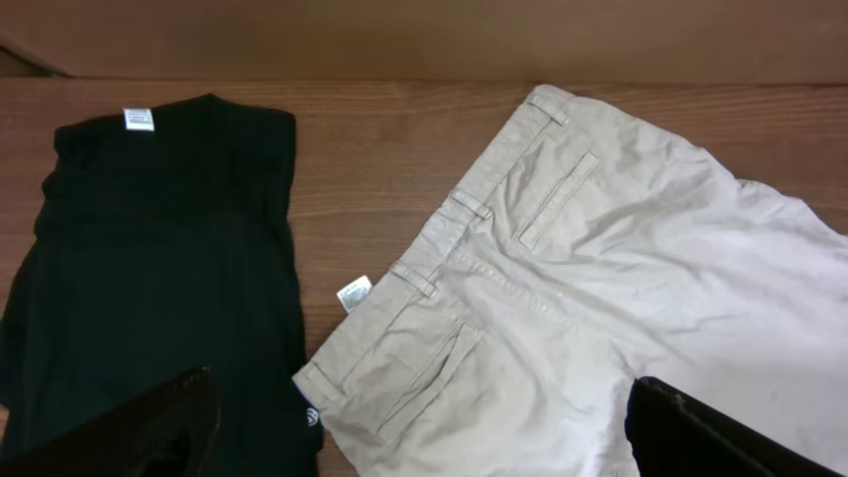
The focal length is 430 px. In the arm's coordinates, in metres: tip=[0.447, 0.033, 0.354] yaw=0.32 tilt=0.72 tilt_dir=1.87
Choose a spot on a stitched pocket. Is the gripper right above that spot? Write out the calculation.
Stitched pocket: pixel (563, 191)
Going straight down, the gripper lands at: (416, 362)
Error right in the image ~ 0.165 m
Error up in the image ~ 0.190 m
Image right, in the arm's axes = (cos(yaw), sin(yaw)) = (cos(0.32), sin(0.32)) = (0.949, 0.315)
Image up, in the arm's axes = (-sin(yaw), cos(yaw)) = (-0.315, 0.949)
Move = error right * image right + error up * image up = 0.165 * (0.949, 0.315) + 0.190 * (-0.315, 0.949) = (0.097, 0.232) m
Goal = tip + move = (0.447, 0.033) + (0.097, 0.232) = (0.544, 0.265) m
Distance to move = sqrt(0.097**2 + 0.232**2) = 0.251 m
Lined up (within 0.02 m)? 0.251 >= 0.02, so no
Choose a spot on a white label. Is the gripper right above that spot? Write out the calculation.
White label: pixel (351, 293)
Going straight down, the gripper lands at: (416, 362)
Error right in the image ~ -0.070 m
Error up in the image ~ 0.071 m
Image right, in the arm's axes = (cos(yaw), sin(yaw)) = (cos(0.32), sin(0.32)) = (0.949, 0.315)
Image up, in the arm's axes = (-sin(yaw), cos(yaw)) = (-0.315, 0.949)
Move = error right * image right + error up * image up = -0.070 * (0.949, 0.315) + 0.071 * (-0.315, 0.949) = (-0.089, 0.045) m
Goal = tip + move = (0.447, 0.033) + (-0.089, 0.045) = (0.358, 0.078) m
Distance to move = sqrt((-0.089)**2 + 0.045**2) = 0.100 m
Lined up (within 0.02 m)? 0.100 >= 0.02, so no
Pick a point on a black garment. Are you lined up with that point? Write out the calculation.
Black garment: pixel (154, 296)
Going straight down, the gripper lands at: (416, 362)
Error right in the image ~ -0.267 m
Error up in the image ~ 0.062 m
Image right, in the arm's axes = (cos(yaw), sin(yaw)) = (cos(0.32), sin(0.32)) = (0.949, 0.315)
Image up, in the arm's axes = (-sin(yaw), cos(yaw)) = (-0.315, 0.949)
Move = error right * image right + error up * image up = -0.267 * (0.949, 0.315) + 0.062 * (-0.315, 0.949) = (-0.273, -0.025) m
Goal = tip + move = (0.447, 0.033) + (-0.273, -0.025) = (0.174, 0.008) m
Distance to move = sqrt((-0.273)**2 + (-0.025)**2) = 0.274 m
Lined up (within 0.02 m)? 0.274 >= 0.02, so no
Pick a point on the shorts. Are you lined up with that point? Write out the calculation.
Shorts: pixel (604, 266)
Going straight down, the gripper lands at: (416, 362)
Error right in the image ~ 0.205 m
Error up in the image ~ 0.103 m
Image right, in the arm's axes = (cos(yaw), sin(yaw)) = (cos(0.32), sin(0.32)) = (0.949, 0.315)
Image up, in the arm's axes = (-sin(yaw), cos(yaw)) = (-0.315, 0.949)
Move = error right * image right + error up * image up = 0.205 * (0.949, 0.315) + 0.103 * (-0.315, 0.949) = (0.162, 0.162) m
Goal = tip + move = (0.447, 0.033) + (0.162, 0.162) = (0.609, 0.195) m
Distance to move = sqrt(0.162**2 + 0.162**2) = 0.229 m
Lined up (within 0.02 m)? 0.229 >= 0.02, so no
